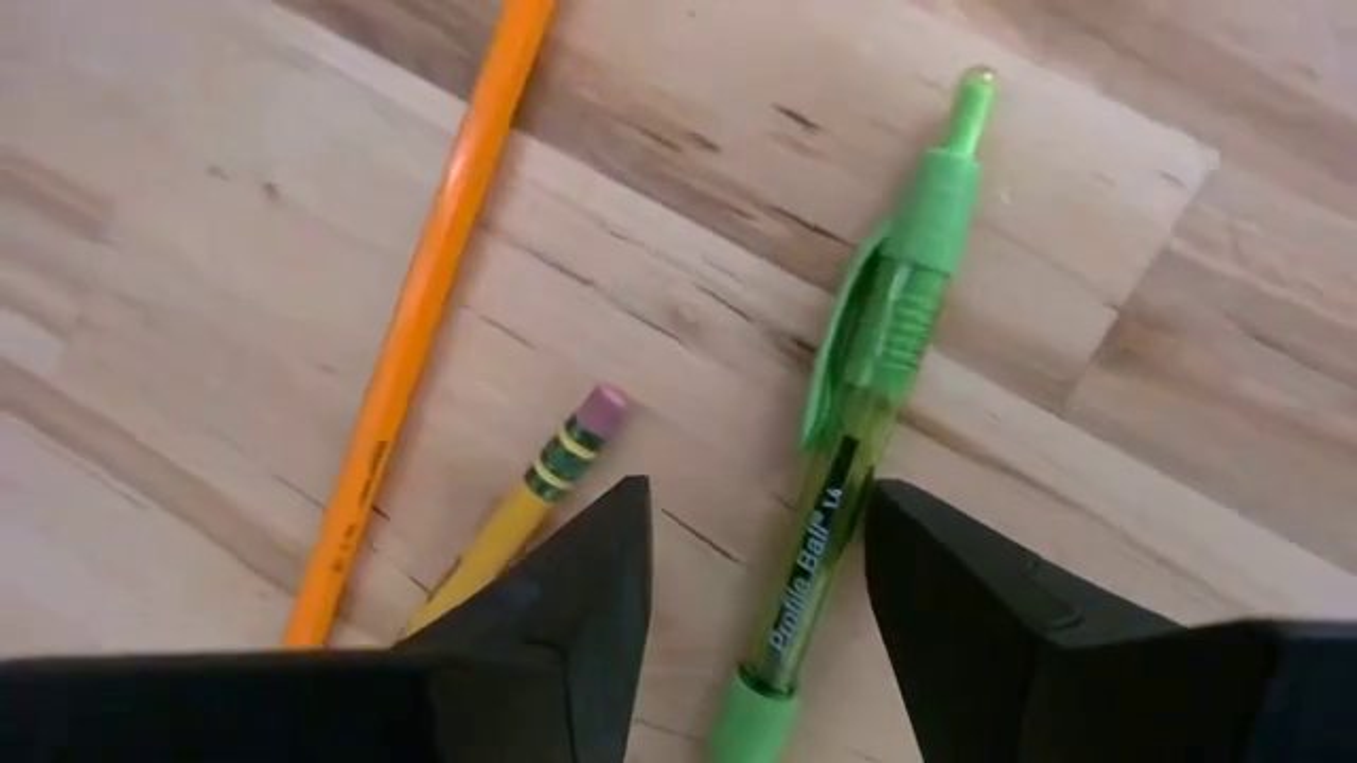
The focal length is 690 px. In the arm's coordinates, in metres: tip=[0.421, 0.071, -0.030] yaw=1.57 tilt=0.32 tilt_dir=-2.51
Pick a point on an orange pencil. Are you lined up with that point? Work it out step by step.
Orange pencil: pixel (427, 299)
Going straight down, the gripper lands at: (758, 497)
Offset right in the image ≈ -0.042 m
Offset up in the image ≈ 0.031 m
Image right, in the arm's axes = (cos(yaw), sin(yaw)) = (cos(1.57), sin(1.57)) = (0.001, 1.000)
Image up, in the arm's axes = (-sin(yaw), cos(yaw)) = (-1.000, 0.001)
Move = offset right × image right + offset up × image up = -0.042 × (0.001, 1.000) + 0.031 × (-1.000, 0.001) = (-0.031, -0.042) m
New position = tip + move = (0.421, 0.071) + (-0.031, -0.042) = (0.390, 0.029) m
Distance to move = √((-0.031)² + (-0.042)²) = 0.052 m
Lined up (within 0.02 m)? 0.052 ≥ 0.02, so no
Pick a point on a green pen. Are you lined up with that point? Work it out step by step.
Green pen: pixel (859, 427)
Going straight down, the gripper lands at: (758, 497)
Offset right in the image ≈ 0.014 m
Offset up in the image ≈ 0.015 m
Image right, in the arm's axes = (cos(yaw), sin(yaw)) = (cos(1.57), sin(1.57)) = (0.001, 1.000)
Image up, in the arm's axes = (-sin(yaw), cos(yaw)) = (-1.000, 0.001)
Move = offset right × image right + offset up × image up = 0.014 × (0.001, 1.000) + 0.015 × (-1.000, 0.001) = (-0.015, 0.014) m
New position = tip + move = (0.421, 0.071) + (-0.015, 0.014) = (0.406, 0.085) m
Distance to move = √((-0.015)² + 0.014²) = 0.021 m
Lined up (within 0.02 m)? 0.021 ≥ 0.02, so no
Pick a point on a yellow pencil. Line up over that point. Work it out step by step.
Yellow pencil: pixel (533, 499)
Going straight down, the gripper lands at: (758, 497)
Offset right in the image ≈ -0.028 m
Offset up in the image ≈ 0.005 m
Image right, in the arm's axes = (cos(yaw), sin(yaw)) = (cos(1.57), sin(1.57)) = (0.001, 1.000)
Image up, in the arm's axes = (-sin(yaw), cos(yaw)) = (-1.000, 0.001)
Move = offset right × image right + offset up × image up = -0.028 × (0.001, 1.000) + 0.005 × (-1.000, 0.001) = (-0.005, -0.028) m
New position = tip + move = (0.421, 0.071) + (-0.005, -0.028) = (0.416, 0.043) m
Distance to move = √((-0.005)² + (-0.028)²) = 0.028 m
Lined up already (within 0.02 m)? 0.028 ≥ 0.02, so no
